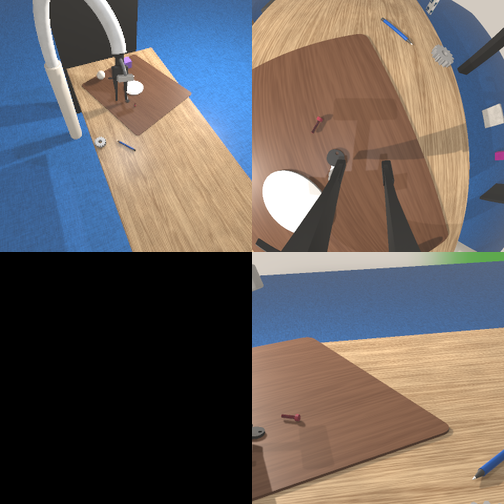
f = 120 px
Comparing the pen seen at (396, 30) and the key seen at (333, 158), the more distant object is the pen.
Comparing the gear seen at (441, 57) and the coaster seen at (289, 198), the more distant object is the gear.
Comparing pixel (450, 92) and pixel (277, 99), the more distant object is pixel (450, 92).
Comparing the bolt seen at (317, 124) and pixel (428, 15), the more distant object is pixel (428, 15).
